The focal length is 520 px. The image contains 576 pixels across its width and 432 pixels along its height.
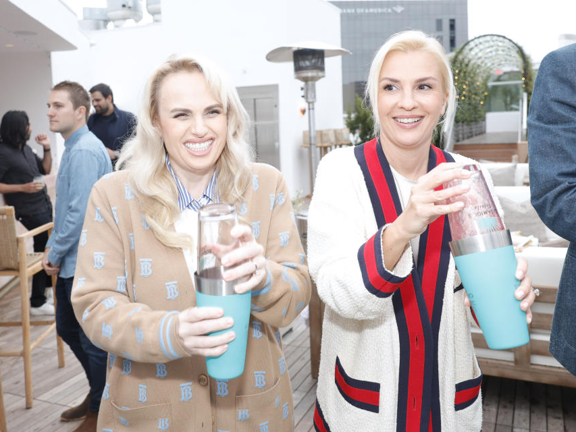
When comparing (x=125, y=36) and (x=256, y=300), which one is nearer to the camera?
(x=256, y=300)

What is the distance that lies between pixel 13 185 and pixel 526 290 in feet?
15.8

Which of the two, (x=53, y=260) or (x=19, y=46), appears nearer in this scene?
(x=53, y=260)

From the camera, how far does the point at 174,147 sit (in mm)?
1153

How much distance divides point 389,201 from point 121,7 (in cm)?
1491

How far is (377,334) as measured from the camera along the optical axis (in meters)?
1.14

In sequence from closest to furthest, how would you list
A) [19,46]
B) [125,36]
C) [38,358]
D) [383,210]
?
1. [383,210]
2. [38,358]
3. [19,46]
4. [125,36]

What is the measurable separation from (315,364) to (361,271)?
242cm

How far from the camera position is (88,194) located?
108 inches

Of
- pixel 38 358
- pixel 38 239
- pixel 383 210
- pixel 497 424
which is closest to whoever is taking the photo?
pixel 383 210

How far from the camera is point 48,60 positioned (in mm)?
8648

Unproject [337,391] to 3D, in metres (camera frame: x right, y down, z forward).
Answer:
(0.12, 0.41, 1.21)

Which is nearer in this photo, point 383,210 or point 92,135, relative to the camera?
point 383,210

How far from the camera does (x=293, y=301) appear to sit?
1063mm

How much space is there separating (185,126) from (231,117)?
0.13 m

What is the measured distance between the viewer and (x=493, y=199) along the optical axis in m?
0.87

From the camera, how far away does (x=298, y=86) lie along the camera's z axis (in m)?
12.6

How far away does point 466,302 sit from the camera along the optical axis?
41.5 inches

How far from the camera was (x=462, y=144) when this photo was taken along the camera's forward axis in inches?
569

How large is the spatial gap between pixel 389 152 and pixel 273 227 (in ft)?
1.06

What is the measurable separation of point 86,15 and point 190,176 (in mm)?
15203

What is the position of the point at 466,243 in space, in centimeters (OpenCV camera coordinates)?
(29, 4, 85)

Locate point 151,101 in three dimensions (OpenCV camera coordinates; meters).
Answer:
(-0.31, -0.26, 1.20)
